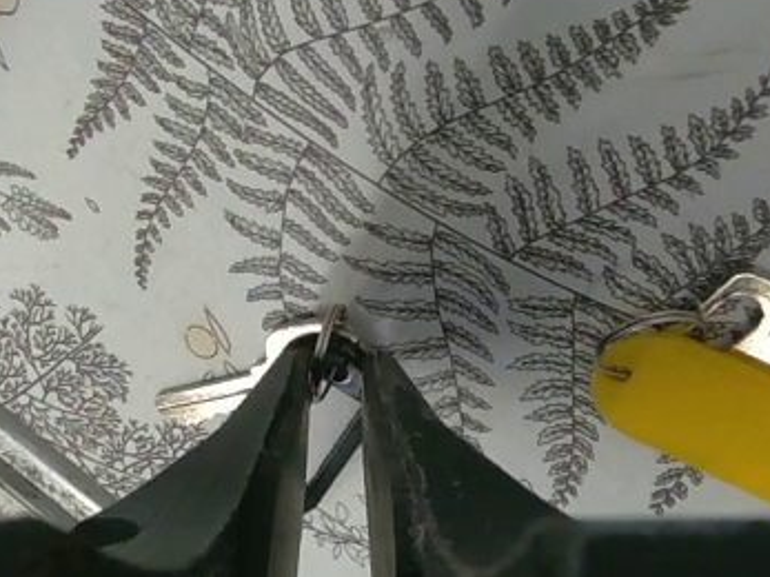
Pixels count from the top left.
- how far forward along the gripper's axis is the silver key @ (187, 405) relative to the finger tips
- approx. 10 mm
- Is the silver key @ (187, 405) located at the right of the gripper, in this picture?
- no
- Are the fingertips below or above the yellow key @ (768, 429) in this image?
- above
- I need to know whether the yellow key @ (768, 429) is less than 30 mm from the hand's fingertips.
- no
